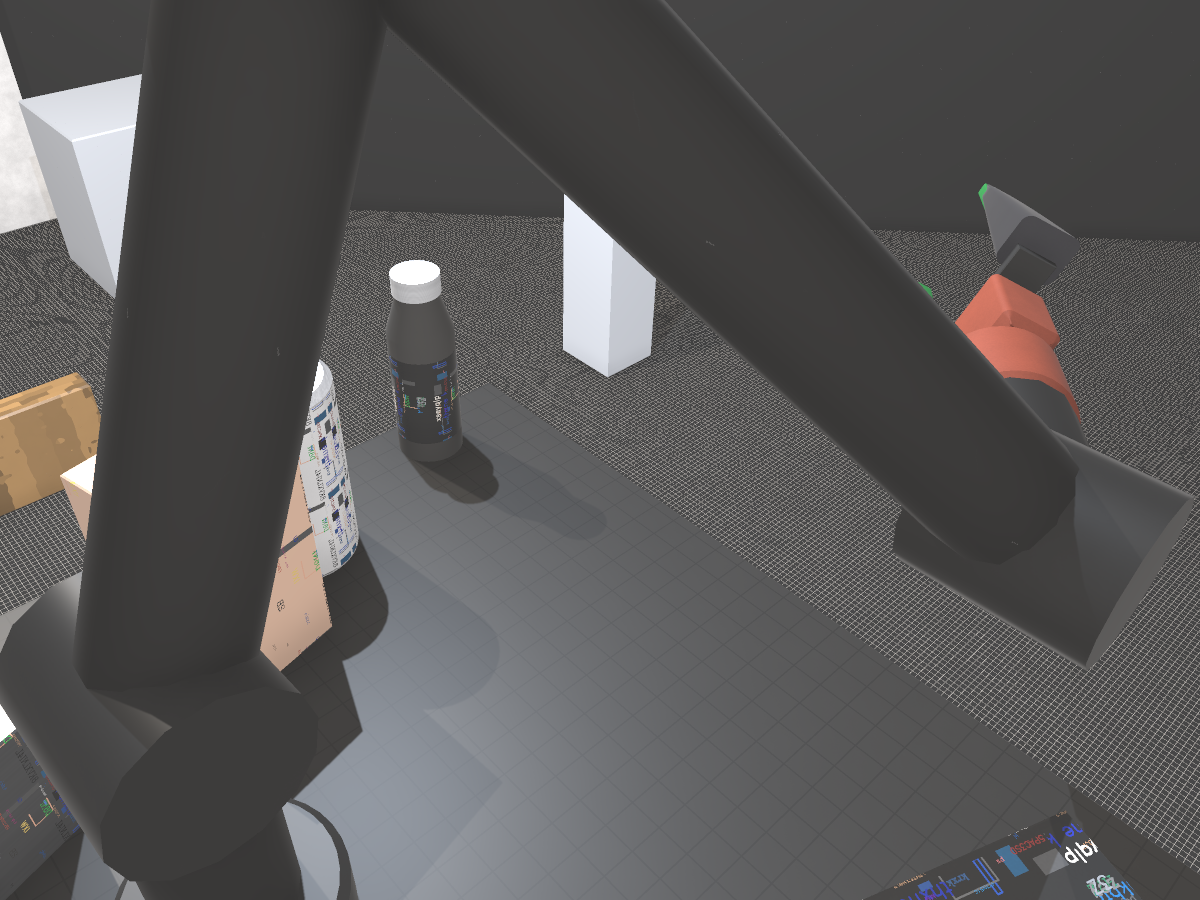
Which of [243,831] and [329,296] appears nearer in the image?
[329,296]

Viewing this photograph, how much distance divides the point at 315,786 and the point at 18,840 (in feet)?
0.400

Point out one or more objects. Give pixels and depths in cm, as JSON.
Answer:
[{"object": "bottle", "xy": [423, 364], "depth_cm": 61.8}]

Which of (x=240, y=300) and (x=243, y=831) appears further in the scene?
(x=243, y=831)

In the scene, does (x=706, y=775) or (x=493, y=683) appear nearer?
(x=706, y=775)

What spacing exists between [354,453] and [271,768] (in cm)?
36.8

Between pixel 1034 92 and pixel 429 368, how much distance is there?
2.651 m

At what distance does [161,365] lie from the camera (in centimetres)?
25.4

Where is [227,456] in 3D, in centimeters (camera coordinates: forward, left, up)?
(26.7, 9.9, -0.2)

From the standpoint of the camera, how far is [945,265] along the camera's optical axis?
9.338 ft

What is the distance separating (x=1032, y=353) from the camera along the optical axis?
432 mm

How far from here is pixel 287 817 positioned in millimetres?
425

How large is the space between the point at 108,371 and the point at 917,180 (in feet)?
9.658

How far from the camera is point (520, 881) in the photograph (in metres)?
0.442

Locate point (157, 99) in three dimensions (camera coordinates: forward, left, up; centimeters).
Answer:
(23.4, 10.3, 8.1)

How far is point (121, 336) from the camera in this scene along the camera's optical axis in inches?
10.19

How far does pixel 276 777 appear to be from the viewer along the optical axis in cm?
32.4

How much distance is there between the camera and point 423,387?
0.628 metres
